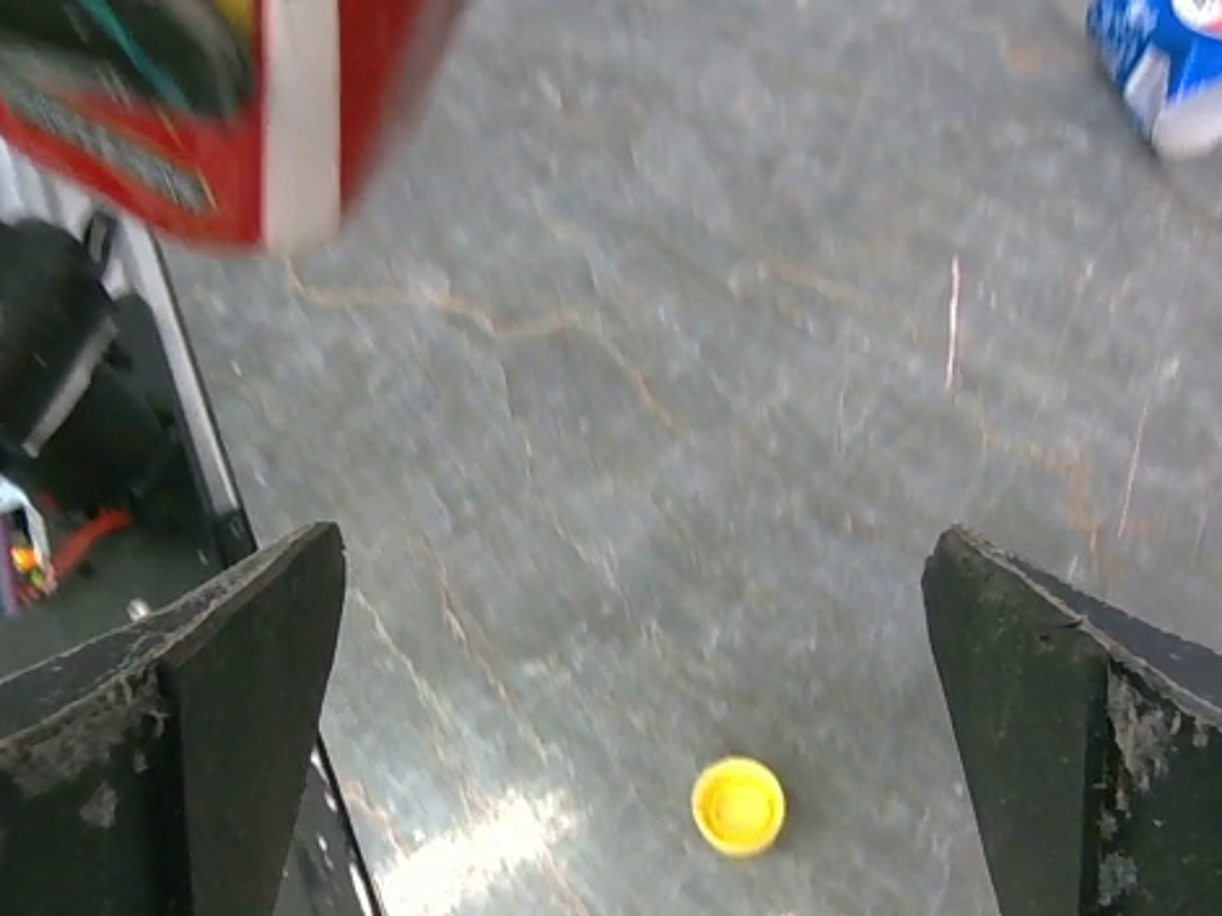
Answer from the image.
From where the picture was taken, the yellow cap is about 35.3 cm away.
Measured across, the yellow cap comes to 3.1 cm.
